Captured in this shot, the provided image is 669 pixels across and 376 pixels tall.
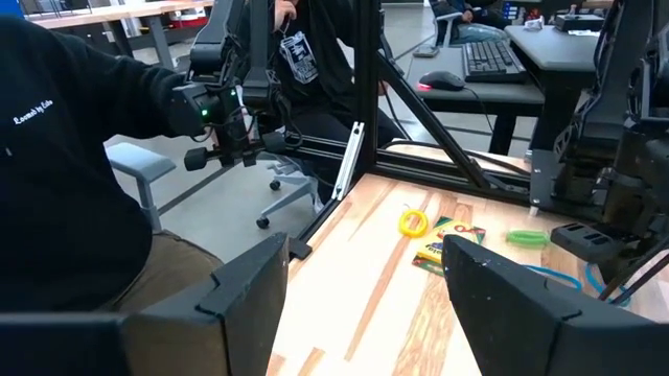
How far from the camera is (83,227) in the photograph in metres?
0.611

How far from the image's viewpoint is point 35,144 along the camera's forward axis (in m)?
0.520

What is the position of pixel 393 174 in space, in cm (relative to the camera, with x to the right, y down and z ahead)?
(11.6, -2.8, 66.7)

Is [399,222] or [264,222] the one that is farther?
[264,222]

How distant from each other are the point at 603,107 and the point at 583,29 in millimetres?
879

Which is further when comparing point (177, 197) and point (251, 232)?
point (177, 197)

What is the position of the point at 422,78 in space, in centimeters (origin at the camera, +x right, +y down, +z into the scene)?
(24.4, -30.6, 93.6)

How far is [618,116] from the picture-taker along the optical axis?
1.457 feet

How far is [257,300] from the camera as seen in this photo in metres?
0.075

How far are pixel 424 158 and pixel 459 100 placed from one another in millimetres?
294

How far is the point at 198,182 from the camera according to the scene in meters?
2.267

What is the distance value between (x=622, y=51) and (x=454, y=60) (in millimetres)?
742

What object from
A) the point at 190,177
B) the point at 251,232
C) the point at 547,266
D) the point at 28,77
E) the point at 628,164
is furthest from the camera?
the point at 190,177

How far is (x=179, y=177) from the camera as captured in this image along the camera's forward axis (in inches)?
92.75

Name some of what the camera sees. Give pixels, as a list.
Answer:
- badge [295,54]

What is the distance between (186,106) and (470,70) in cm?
78.1

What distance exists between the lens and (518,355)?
0.226 ft

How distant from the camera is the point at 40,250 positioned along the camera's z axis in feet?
1.820
